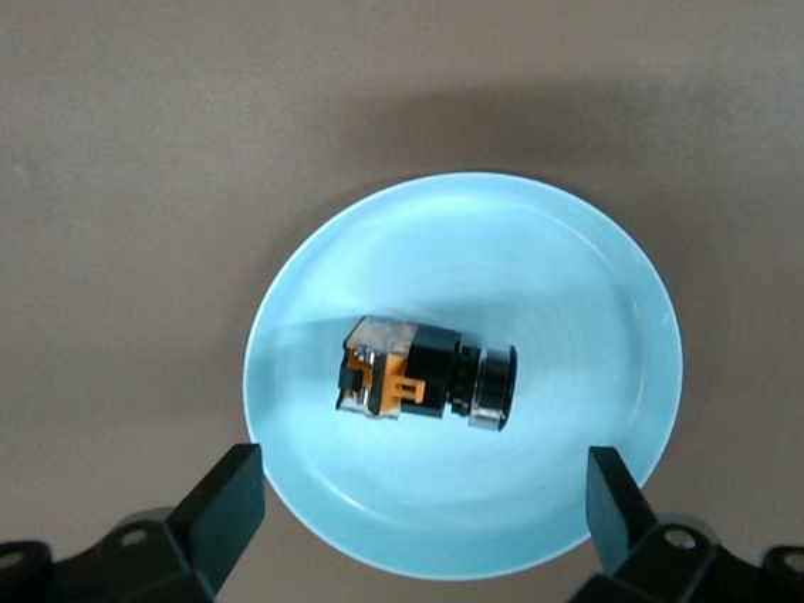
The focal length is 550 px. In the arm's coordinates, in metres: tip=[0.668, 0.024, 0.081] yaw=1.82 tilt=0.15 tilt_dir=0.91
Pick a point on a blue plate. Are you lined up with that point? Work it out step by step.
Blue plate: at (462, 489)
Spot straight below the gripper: (420, 407)
Offset right in the picture ~ 0.019 m
Offset up in the picture ~ -0.060 m
Picture right, in the arm's axes = (cos(yaw), sin(yaw)) = (cos(1.82), sin(1.82)) = (-0.247, 0.969)
Picture up, in the arm's axes = (-sin(yaw), cos(yaw)) = (-0.969, -0.247)
Move = offset right * picture right + offset up * picture up = 0.019 * (-0.247, 0.969) + (-0.060) * (-0.969, -0.247) = (0.053, 0.033) m
Target = tip + move = (0.668, 0.024) + (0.053, 0.033) = (0.721, 0.057) m
Length of the move = sqrt(0.053**2 + 0.033**2) = 0.062 m
Lined up (within 0.02 m)? 0.062 >= 0.02, so no
